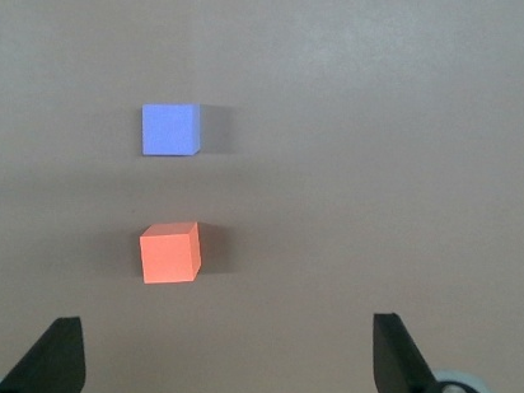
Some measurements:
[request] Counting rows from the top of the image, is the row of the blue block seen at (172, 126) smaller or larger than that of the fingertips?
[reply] smaller
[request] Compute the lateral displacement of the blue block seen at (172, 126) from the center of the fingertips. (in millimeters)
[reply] left: 92 millimeters
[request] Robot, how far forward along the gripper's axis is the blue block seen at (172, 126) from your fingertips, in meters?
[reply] 0.433 meters
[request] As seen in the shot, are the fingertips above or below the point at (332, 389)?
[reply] above
